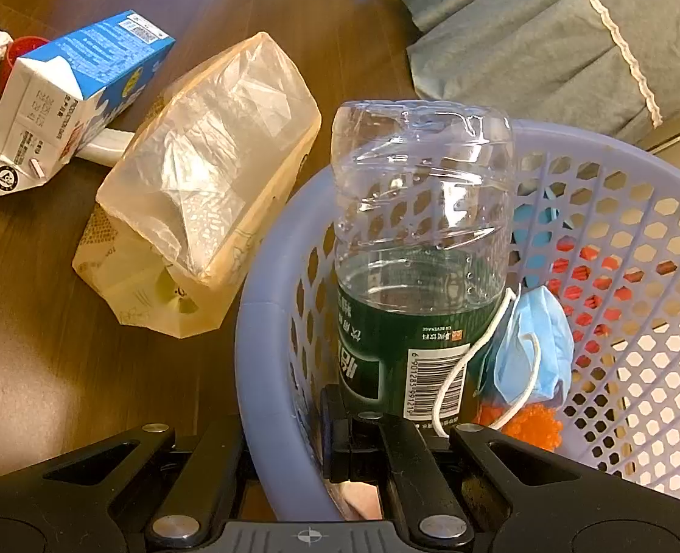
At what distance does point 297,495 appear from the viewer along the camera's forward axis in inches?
3.22

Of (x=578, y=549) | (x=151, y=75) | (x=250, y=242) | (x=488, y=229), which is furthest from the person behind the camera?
(x=151, y=75)

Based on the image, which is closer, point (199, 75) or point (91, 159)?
point (199, 75)

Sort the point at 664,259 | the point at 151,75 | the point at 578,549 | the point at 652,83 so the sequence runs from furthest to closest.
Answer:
the point at 652,83 → the point at 151,75 → the point at 664,259 → the point at 578,549

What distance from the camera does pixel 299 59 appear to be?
0.447 m

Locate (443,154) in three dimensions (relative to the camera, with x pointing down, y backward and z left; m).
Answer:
(-0.033, -0.118, -0.028)

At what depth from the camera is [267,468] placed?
3.34 inches

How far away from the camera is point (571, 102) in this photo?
658mm

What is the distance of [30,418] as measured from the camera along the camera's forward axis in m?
0.149

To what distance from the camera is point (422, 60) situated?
0.747m

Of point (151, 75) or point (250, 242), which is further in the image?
point (151, 75)

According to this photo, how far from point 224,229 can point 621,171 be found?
0.177 m

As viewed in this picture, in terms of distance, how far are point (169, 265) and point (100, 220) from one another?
89 mm

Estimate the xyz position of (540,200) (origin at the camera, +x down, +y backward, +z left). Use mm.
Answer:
(-35, -193, -93)

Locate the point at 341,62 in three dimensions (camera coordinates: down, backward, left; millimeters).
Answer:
(-271, -529, -5)

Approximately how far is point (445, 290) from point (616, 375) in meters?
0.170

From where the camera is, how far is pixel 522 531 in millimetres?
51

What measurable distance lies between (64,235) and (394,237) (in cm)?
16.5

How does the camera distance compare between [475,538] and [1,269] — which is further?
[1,269]

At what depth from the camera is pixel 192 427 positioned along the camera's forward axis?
20.8 cm

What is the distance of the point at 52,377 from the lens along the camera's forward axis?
164 mm

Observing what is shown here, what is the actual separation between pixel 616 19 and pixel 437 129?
0.739 m

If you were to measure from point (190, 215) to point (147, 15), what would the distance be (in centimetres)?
27.4
